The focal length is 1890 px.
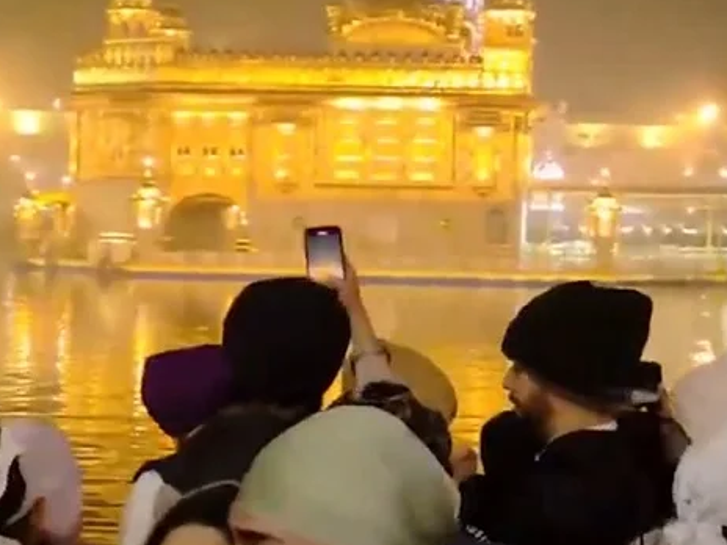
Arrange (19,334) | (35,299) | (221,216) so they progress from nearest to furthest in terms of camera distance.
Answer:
1. (19,334)
2. (35,299)
3. (221,216)

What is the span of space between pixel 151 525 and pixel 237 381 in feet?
1.10

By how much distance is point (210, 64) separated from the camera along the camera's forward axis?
102 feet

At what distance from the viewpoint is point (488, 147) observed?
30.5 meters

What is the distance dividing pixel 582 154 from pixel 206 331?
65.3 feet

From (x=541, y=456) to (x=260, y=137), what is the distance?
28090 mm

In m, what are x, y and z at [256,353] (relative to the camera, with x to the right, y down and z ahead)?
(-0.16, 0.12, 2.80)

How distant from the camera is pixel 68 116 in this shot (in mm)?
36477

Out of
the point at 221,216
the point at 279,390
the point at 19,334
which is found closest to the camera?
the point at 279,390

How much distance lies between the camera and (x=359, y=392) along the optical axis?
3.03 m

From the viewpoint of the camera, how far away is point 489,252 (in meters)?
29.4

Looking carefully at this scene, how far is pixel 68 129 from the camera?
119 ft

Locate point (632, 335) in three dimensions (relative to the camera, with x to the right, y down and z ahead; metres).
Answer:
(0.42, 0.10, 2.93)

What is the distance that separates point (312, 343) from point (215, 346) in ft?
0.84

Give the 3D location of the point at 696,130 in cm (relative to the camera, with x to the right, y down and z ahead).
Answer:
(616, -262, 3496)

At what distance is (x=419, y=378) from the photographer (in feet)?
11.1

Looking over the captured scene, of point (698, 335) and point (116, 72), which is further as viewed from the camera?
point (116, 72)

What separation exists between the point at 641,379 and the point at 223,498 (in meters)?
0.92

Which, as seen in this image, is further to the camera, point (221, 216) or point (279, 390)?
point (221, 216)

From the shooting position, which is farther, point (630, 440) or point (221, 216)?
point (221, 216)

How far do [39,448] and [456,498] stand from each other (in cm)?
102

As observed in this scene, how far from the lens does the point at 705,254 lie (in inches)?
1192

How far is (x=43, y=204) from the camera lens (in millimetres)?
29212
